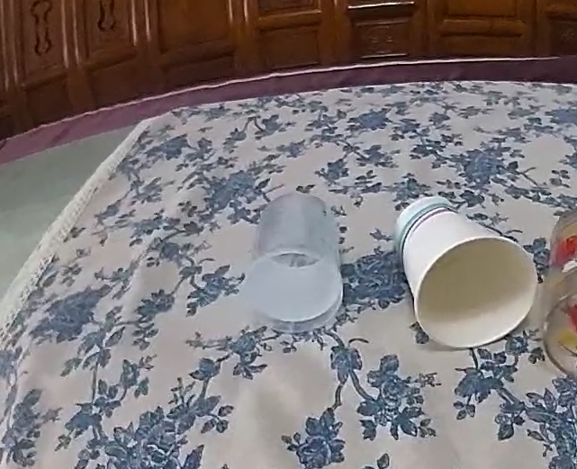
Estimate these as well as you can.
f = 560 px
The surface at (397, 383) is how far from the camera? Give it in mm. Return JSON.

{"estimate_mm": 280}

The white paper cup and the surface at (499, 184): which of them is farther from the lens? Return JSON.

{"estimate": "surface at (499, 184)"}

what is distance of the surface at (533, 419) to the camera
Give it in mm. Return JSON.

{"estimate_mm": 245}

